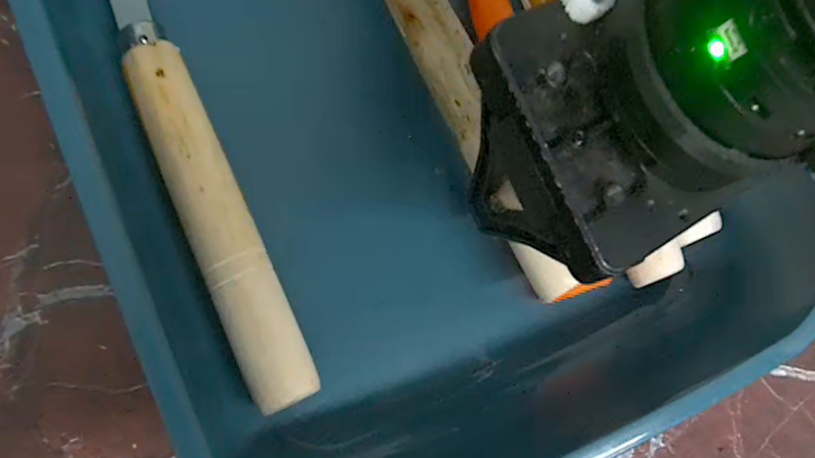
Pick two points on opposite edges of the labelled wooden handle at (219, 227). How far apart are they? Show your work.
Real size ≈ 12.6 cm
Endpoints: (144, 45), (292, 403)
Apparent size = √((292 - 144)² + (403 - 45)²) = 387 px
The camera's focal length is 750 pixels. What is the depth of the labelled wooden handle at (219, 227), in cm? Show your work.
Distance = focal length × real size / apparent size = 750 × 12.6 / 387 = 24.4 cm
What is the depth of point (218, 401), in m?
0.25
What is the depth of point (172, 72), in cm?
26.0
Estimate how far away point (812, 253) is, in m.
0.29
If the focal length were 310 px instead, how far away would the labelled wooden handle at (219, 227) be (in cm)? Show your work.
Distance = focal length × real size / apparent size = 310 × 12.6 / 387 = 10.1 cm
